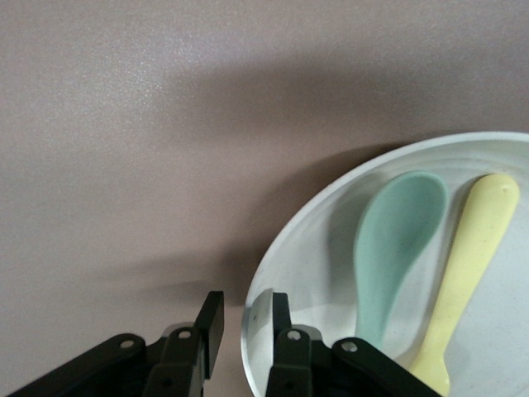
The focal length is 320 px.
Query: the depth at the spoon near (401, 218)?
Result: 146 millimeters
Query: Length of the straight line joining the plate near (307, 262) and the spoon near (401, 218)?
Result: 48 millimeters
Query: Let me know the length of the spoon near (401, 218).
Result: 75 millimeters
